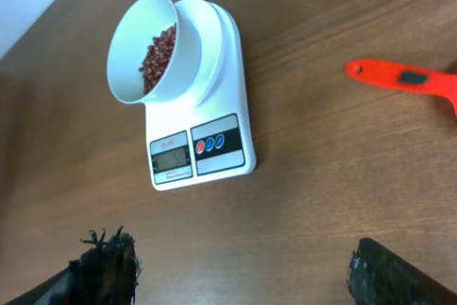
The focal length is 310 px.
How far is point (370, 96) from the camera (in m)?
0.261
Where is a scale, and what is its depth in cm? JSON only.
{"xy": [199, 140], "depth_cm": 34.3}
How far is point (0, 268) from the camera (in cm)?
66.6
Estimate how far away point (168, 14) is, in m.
0.343
